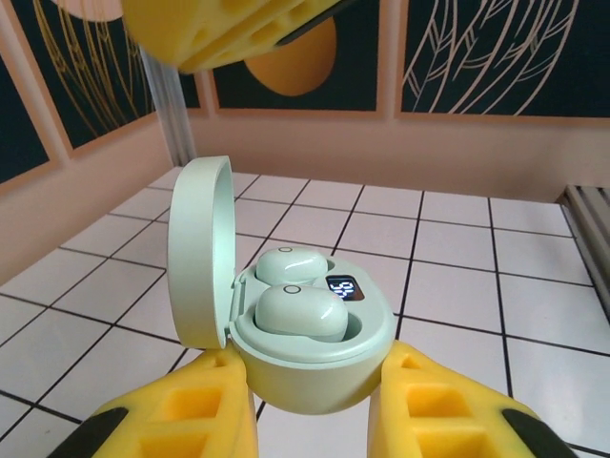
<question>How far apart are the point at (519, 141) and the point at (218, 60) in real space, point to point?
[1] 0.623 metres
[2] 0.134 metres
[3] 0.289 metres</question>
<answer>1</answer>
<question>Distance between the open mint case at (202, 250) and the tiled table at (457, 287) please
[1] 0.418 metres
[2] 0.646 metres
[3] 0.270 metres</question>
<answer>1</answer>
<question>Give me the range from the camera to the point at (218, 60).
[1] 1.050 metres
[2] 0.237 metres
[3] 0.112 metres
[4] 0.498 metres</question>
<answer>3</answer>
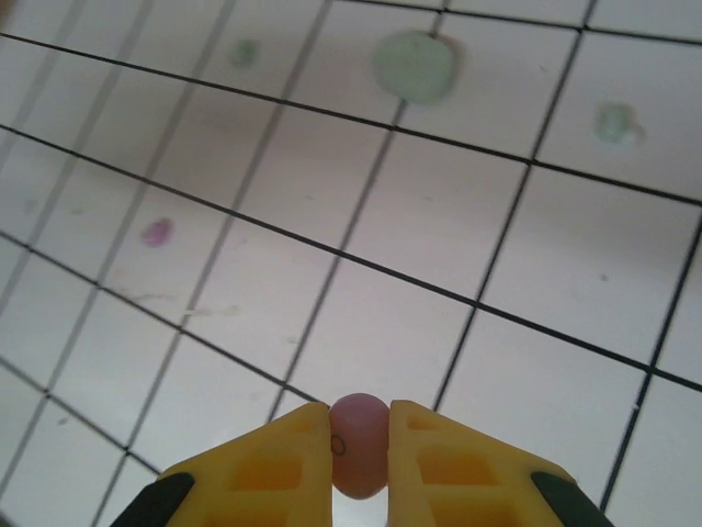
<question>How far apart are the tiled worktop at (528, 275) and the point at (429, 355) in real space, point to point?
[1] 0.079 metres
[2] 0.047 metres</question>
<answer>1</answer>
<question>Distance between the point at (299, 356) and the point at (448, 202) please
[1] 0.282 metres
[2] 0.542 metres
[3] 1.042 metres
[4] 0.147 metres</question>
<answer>4</answer>
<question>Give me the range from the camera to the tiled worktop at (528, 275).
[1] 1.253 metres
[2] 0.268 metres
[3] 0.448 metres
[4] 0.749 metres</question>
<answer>2</answer>
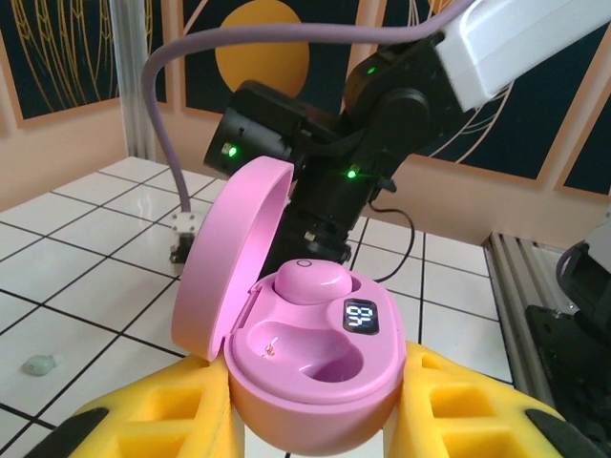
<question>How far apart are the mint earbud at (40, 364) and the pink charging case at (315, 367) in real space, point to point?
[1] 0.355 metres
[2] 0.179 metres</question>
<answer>1</answer>
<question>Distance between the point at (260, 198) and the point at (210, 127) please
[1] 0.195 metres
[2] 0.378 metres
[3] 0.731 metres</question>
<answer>3</answer>
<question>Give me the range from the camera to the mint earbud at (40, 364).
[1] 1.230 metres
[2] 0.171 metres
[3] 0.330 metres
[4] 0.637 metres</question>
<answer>3</answer>
